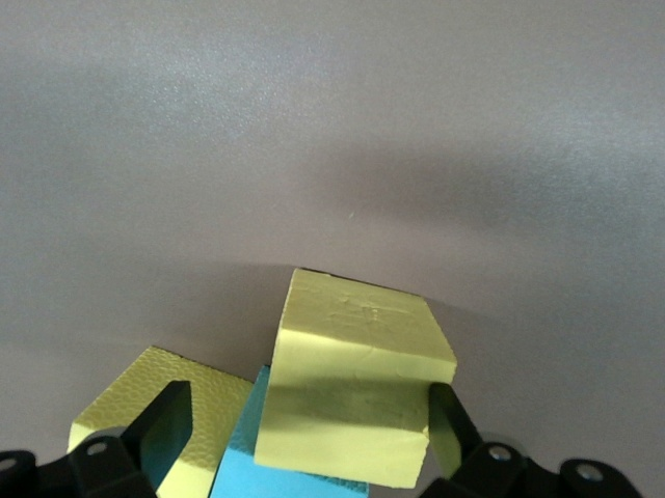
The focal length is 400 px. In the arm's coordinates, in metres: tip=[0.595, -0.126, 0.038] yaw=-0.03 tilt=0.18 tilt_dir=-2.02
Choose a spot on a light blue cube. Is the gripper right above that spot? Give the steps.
Light blue cube: at (241, 477)
Spot straight below the gripper: (310, 405)
Error right in the picture ≈ -0.026 m
Error up in the picture ≈ -0.023 m
Picture right, in the arm's axes = (cos(yaw), sin(yaw)) = (cos(-0.03), sin(-0.03)) = (1.000, -0.030)
Picture up, in the arm's axes = (-sin(yaw), cos(yaw)) = (0.030, 1.000)
Move = error right × picture right + error up × picture up = -0.026 × (1.000, -0.030) + (-0.023) × (0.030, 1.000) = (-0.027, -0.022) m
Goal = tip + move = (0.595, -0.126) + (-0.027, -0.022) = (0.568, -0.148) m
Length of the move = √((-0.027)² + (-0.022)²) = 0.035 m
Lined up (within 0.02 m)? 0.035 ≥ 0.02, so no
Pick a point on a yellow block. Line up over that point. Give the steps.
Yellow block: at (361, 348)
Spot straight below the gripper: (310, 405)
Error right in the picture ≈ 0.021 m
Error up in the picture ≈ 0.036 m
Picture right, in the arm's axes = (cos(yaw), sin(yaw)) = (cos(-0.03), sin(-0.03)) = (1.000, -0.030)
Picture up, in the arm's axes = (-sin(yaw), cos(yaw)) = (0.030, 1.000)
Move = error right × picture right + error up × picture up = 0.021 × (1.000, -0.030) + 0.036 × (0.030, 1.000) = (0.022, 0.035) m
Goal = tip + move = (0.595, -0.126) + (0.022, 0.035) = (0.617, -0.091) m
Length of the move = √(0.022² + 0.035²) = 0.041 m
Lined up already (within 0.02 m)? 0.041 ≥ 0.02, so no
